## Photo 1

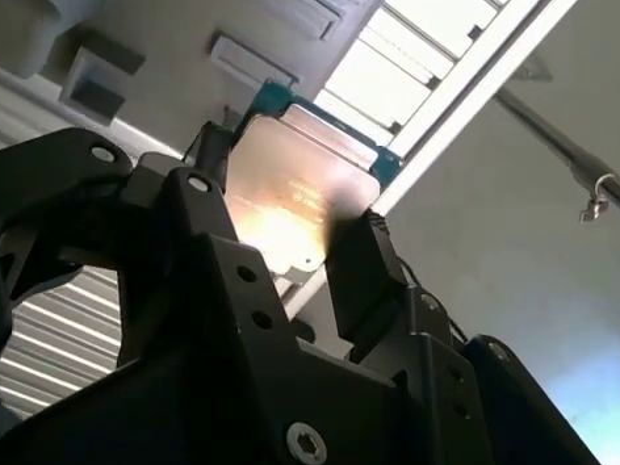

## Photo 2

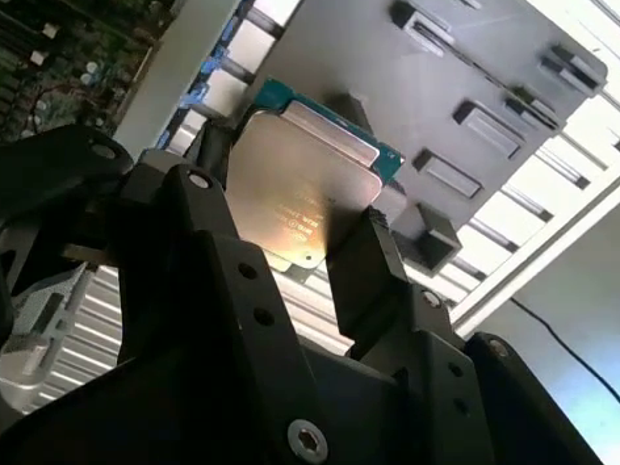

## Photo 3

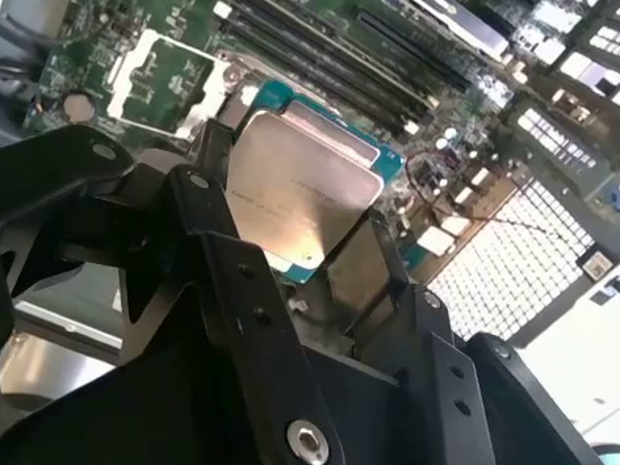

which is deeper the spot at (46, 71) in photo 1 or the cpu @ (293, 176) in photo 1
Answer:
spot at (46, 71) in photo 1
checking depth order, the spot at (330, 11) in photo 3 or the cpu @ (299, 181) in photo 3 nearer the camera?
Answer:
cpu @ (299, 181) in photo 3
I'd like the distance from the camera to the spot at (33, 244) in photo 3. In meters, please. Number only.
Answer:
0.090
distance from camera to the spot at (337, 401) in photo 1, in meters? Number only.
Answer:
0.080
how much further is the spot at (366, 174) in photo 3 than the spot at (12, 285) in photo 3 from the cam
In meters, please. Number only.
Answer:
0.053
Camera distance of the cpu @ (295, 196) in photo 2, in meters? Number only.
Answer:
0.143
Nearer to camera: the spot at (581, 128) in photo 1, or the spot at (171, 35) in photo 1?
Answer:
spot at (171, 35) in photo 1
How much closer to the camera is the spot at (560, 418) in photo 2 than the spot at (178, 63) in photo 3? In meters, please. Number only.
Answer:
0.224
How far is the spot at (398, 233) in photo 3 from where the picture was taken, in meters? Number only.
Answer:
0.408
